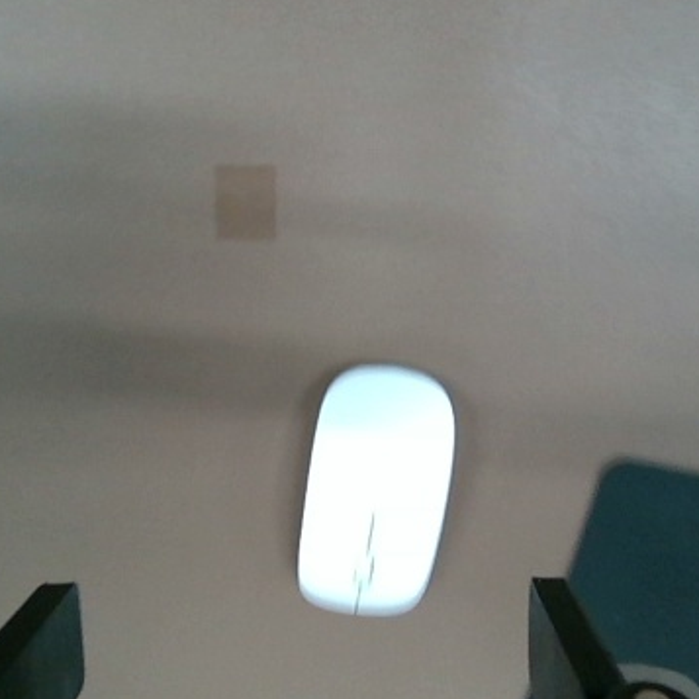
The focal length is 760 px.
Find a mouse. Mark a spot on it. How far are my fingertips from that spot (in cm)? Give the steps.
Where the fingertips would meet: at (308, 595), depth: about 16.4 cm
Mouse: at (382, 441), depth: about 32.3 cm
Forward = object depth - fingertip depth = 32.3 - 16.4 = 15.9 cm
Right of the fingertips: about 2.1 cm
Down from the fingertips: about -0.6 cm
Total distance = sqrt(forward^2 + right^2 + down^2) = sqrt(15.9^2 + 2.1^2 + (-0.6)^2) = 16.0 cm
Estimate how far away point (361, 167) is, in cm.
30.3
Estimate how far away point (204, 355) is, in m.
0.319
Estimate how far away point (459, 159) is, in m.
0.303
